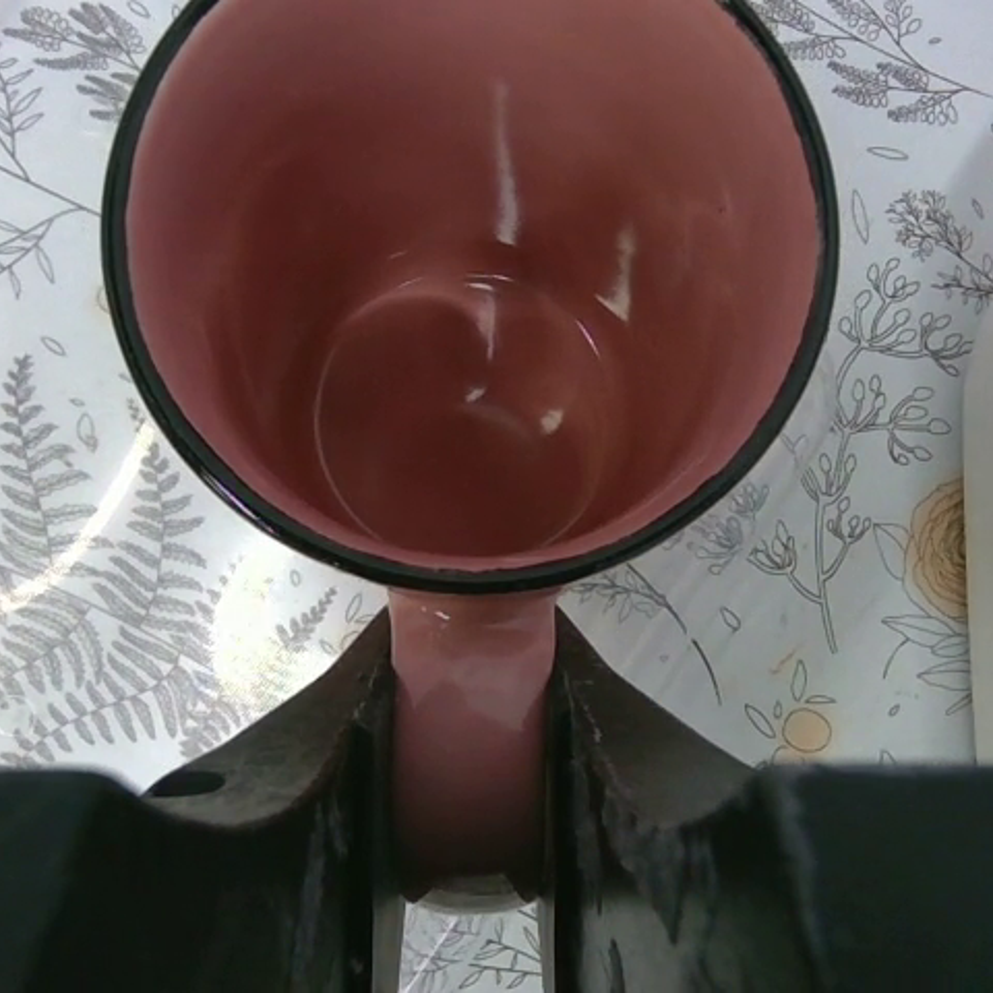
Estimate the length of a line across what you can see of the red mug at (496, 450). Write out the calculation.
Physical span ~ 6.5 cm
Endpoints: (181, 450), (764, 450)
Span in pixels = 764 - 181 = 583 px
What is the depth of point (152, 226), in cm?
10.3
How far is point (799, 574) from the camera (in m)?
0.231
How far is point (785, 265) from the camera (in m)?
0.112
